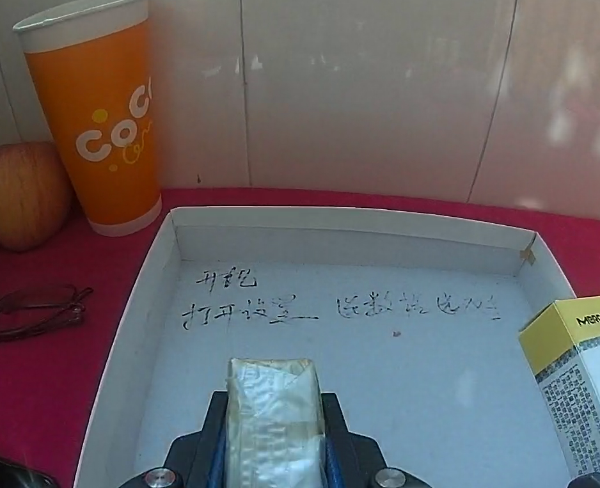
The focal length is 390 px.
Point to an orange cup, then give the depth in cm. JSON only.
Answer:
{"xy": [100, 124], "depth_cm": 20.7}

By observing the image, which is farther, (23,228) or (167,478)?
(23,228)

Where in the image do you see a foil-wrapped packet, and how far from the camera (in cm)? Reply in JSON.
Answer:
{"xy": [272, 444], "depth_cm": 8.9}

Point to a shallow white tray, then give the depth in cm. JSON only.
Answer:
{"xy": [125, 354], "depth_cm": 16.5}

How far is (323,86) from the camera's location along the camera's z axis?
273 mm

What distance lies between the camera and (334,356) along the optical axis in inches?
8.11

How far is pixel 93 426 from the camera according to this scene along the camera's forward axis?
0.13 m

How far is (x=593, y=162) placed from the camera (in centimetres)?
30.7

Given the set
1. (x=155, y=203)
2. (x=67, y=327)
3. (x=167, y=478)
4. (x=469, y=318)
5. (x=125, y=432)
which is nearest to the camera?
(x=167, y=478)

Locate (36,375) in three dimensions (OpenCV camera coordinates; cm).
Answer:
(-15.3, 7.1, 18.1)

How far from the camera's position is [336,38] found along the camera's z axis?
0.817 feet

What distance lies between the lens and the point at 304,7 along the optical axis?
234mm

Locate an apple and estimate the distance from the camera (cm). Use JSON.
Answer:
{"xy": [23, 194], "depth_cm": 22.5}

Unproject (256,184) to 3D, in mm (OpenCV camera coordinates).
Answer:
(-36, -50, 325)

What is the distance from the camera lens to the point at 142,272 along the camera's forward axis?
192 mm

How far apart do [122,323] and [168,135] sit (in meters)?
0.18

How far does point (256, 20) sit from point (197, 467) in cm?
26.1

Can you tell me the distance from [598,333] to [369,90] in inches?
9.14

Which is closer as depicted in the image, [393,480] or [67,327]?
[393,480]

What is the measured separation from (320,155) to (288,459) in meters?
0.26

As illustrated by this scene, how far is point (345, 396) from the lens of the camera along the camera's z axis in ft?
0.62
